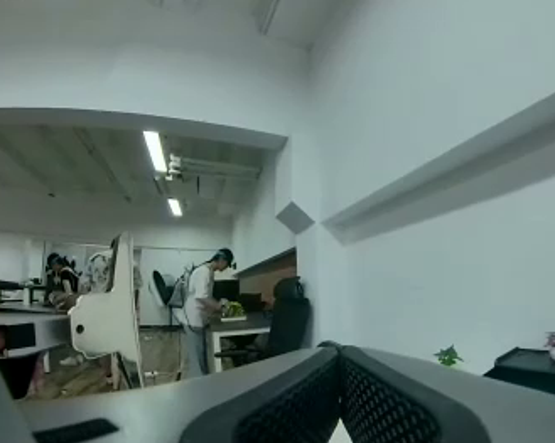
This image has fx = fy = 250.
Between the spot at (157,233) and the spot at (439,155), the one that lies farther from the camera is the spot at (157,233).
In the real scene, the spot at (439,155) and the spot at (161,130) are separated by 1852 mm, point to point.
Of the spot at (279,277) and the spot at (550,297), the one sitting further away is the spot at (279,277).
